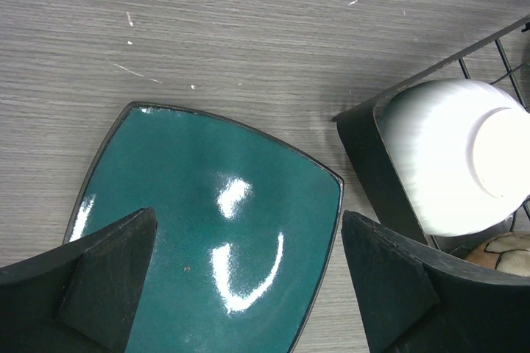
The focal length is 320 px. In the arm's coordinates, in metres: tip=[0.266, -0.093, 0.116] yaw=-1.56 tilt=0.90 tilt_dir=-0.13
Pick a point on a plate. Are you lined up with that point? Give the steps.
Plate: pixel (241, 194)
Where the gripper would land if it went straight down: (227, 203)
Error right in the image ≈ 0.009 m
Error up in the image ≈ 0.007 m
Image right, in the arm's axes = (cos(yaw), sin(yaw)) = (cos(-1.56), sin(-1.56)) = (0.011, -1.000)
Image up, in the arm's axes = (-sin(yaw), cos(yaw)) = (1.000, 0.011)
Move = error right · image right + error up · image up = 0.009 · (0.011, -1.000) + 0.007 · (1.000, 0.011) = (0.007, -0.009) m
Target = tip + move = (0.266, -0.093) + (0.007, -0.009) = (0.273, -0.102) m
Length of the move = √(0.007² + (-0.009)²) = 0.011 m
Lined up (within 0.02 m)? 0.011 < 0.02, so yes
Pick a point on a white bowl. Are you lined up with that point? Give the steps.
White bowl: pixel (467, 141)
Where the gripper would land if it went straight down: (227, 203)
Error right in the image ≈ 0.131 m
Error up in the image ≈ 0.041 m
Image right, in the arm's axes = (cos(yaw), sin(yaw)) = (cos(-1.56), sin(-1.56)) = (0.011, -1.000)
Image up, in the arm's axes = (-sin(yaw), cos(yaw)) = (1.000, 0.011)
Move = error right · image right + error up · image up = 0.131 · (0.011, -1.000) + 0.041 · (1.000, 0.011) = (0.042, -0.131) m
Target = tip + move = (0.266, -0.093) + (0.042, -0.131) = (0.308, -0.224) m
Length of the move = √(0.042² + (-0.131)²) = 0.138 m
Lined up (within 0.02 m)? 0.138 ≥ 0.02, so no
